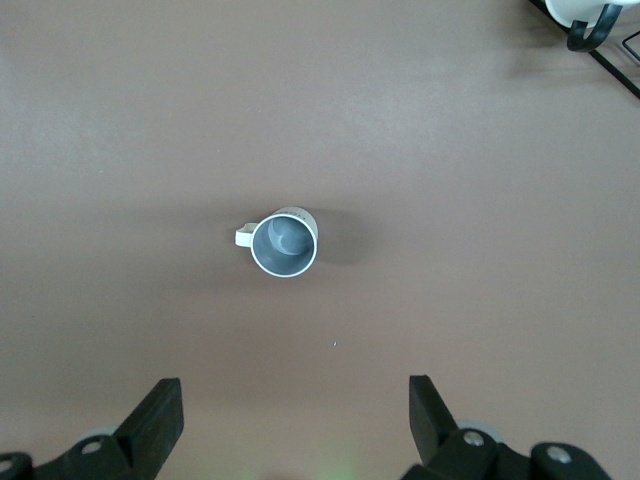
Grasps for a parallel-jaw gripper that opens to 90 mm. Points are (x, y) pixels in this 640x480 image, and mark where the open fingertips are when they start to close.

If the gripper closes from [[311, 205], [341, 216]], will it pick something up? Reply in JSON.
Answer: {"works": false, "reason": "misses"}

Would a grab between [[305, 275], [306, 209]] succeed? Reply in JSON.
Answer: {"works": true}

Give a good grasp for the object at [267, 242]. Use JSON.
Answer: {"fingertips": [[252, 226], [320, 228]]}

